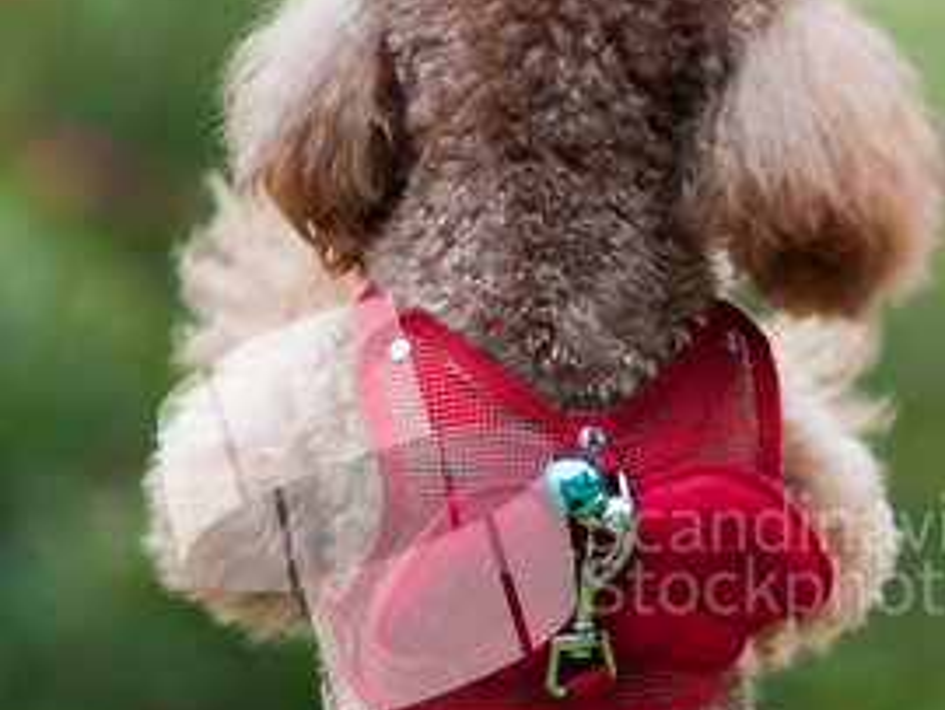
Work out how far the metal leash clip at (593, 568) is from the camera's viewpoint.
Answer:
68.2 centimetres.
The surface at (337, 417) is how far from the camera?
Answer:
71.6 centimetres.
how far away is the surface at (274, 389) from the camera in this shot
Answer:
73.7 centimetres.
